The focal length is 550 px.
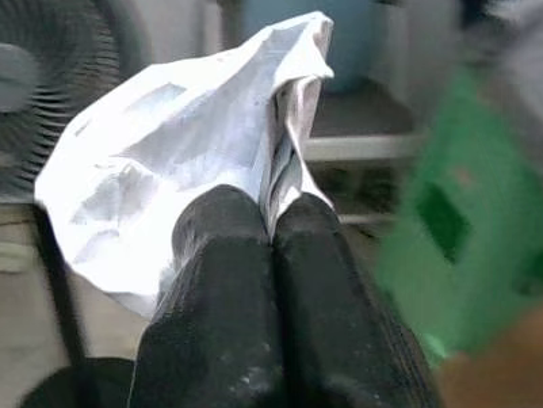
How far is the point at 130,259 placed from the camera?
0.109m

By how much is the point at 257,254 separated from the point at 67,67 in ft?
1.518

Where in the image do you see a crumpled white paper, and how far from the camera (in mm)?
(191, 145), 117 mm

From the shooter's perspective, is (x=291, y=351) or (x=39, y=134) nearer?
(x=291, y=351)

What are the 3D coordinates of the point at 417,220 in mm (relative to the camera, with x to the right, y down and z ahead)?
(256, 28, 1002)

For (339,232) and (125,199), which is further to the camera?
(125,199)

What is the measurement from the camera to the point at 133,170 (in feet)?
0.378

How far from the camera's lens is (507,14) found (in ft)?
2.215

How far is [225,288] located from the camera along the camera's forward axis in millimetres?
64

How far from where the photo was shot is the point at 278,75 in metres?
0.109

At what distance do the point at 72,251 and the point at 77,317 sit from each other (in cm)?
67.9

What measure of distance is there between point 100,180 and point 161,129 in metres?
0.017

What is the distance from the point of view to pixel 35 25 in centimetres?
45.7

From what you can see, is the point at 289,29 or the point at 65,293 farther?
the point at 65,293

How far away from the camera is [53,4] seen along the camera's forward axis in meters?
0.458

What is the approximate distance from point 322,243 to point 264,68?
52mm

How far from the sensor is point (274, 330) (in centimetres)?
6.2

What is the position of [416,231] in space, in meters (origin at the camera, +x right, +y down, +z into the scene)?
(0.255, 0.048, 1.006)
